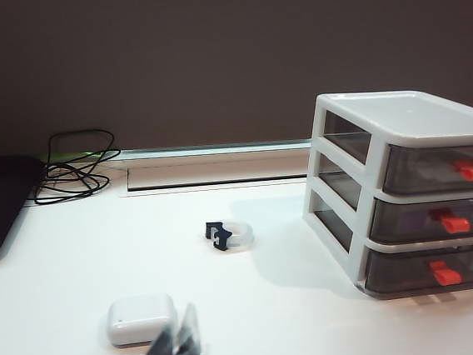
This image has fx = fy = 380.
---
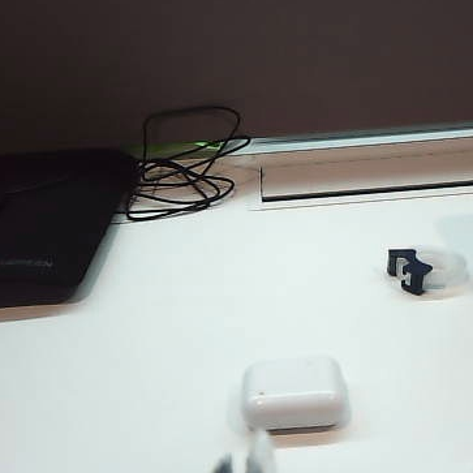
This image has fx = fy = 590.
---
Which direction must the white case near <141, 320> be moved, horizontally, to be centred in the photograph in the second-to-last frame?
right
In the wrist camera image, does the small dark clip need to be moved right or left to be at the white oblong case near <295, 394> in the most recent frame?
left
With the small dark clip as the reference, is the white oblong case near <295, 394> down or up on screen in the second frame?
down
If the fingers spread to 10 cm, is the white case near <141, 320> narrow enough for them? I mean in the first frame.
yes
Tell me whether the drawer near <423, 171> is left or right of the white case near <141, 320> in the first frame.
right
